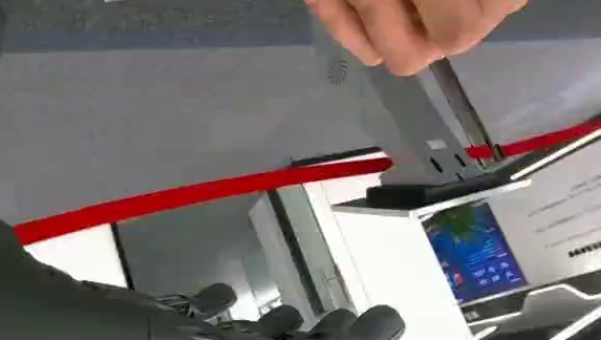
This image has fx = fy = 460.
The camera's distance to pixel (400, 117) is greater than its distance to pixel (134, 205) by 0.24m.
The distance of pixel (134, 205) from pixel (420, 210) is about 0.67m.
The estimated depth of pixel (416, 206) from the camera is 1.12m.
The distance from pixel (428, 168) to pixel (393, 129) is 0.14m.
The Euclidean distance from pixel (416, 206) to pixel (400, 117) measures 0.27m.
Pixel (420, 210) has a depth from the camera of 1.10m.
The distance from the camera to pixel (317, 175) comes out to 1.26m.
Pixel (428, 168) sits 1.20m from the camera.
